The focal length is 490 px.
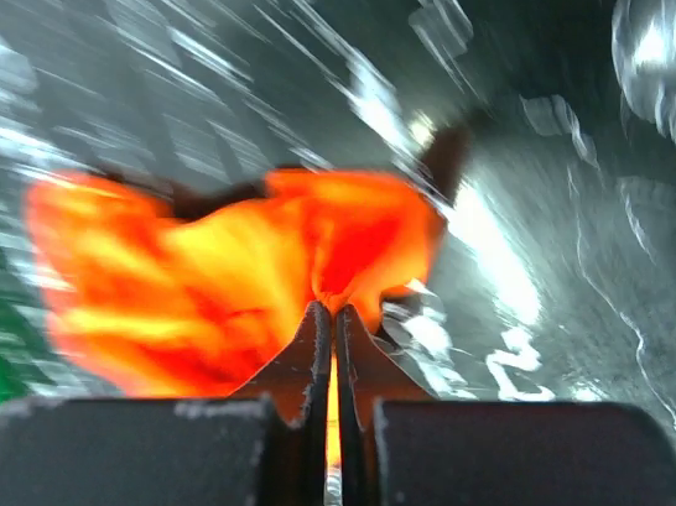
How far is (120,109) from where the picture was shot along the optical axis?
239 millimetres

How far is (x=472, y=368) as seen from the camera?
230mm

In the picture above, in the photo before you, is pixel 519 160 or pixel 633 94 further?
pixel 519 160

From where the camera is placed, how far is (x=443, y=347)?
9.08 inches

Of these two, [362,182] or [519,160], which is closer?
[519,160]

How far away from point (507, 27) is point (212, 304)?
0.647 feet

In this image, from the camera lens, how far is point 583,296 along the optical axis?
0.615ft

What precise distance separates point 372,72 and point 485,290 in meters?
0.100

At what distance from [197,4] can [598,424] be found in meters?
0.208

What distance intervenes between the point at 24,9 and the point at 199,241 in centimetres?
14.0

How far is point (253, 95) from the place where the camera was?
20.4cm

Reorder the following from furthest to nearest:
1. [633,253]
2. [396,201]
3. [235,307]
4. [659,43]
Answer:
1. [235,307]
2. [396,201]
3. [633,253]
4. [659,43]

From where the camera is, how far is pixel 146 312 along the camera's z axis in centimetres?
28.6

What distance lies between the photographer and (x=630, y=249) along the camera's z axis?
0.559 feet

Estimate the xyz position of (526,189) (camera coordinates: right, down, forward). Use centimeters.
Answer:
(6.9, -2.3, 17.6)

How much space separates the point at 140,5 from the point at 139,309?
166 millimetres

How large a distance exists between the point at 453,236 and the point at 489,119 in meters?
0.050

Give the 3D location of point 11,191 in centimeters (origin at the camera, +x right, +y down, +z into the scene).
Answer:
(-21.6, -4.1, 31.8)

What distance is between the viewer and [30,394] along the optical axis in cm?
50.2

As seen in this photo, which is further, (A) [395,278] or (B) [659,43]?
(A) [395,278]

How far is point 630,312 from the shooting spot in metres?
0.182

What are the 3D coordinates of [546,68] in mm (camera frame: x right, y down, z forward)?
(66, -59, 153)

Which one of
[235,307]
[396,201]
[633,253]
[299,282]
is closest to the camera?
[633,253]
